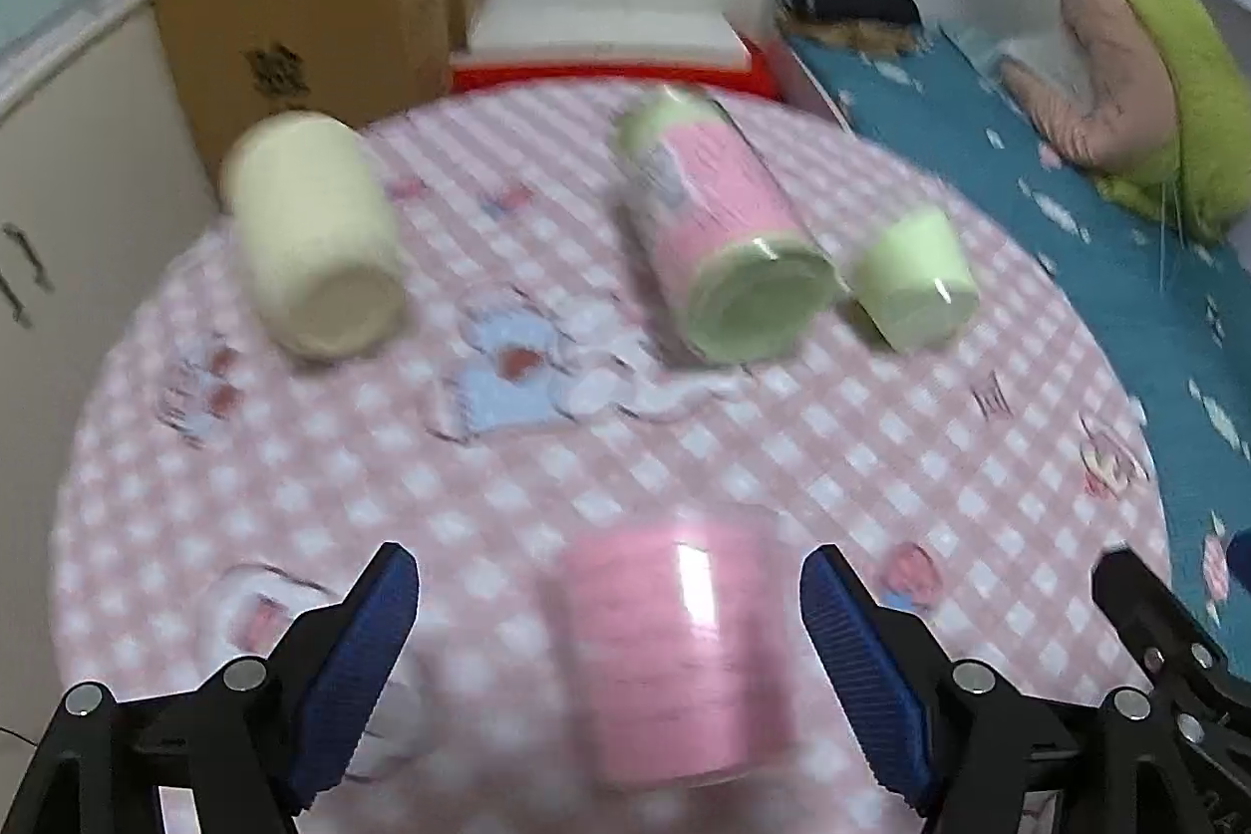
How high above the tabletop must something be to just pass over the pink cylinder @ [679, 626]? 5.5 cm
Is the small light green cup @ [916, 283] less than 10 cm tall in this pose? yes
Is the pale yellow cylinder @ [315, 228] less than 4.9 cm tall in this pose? no
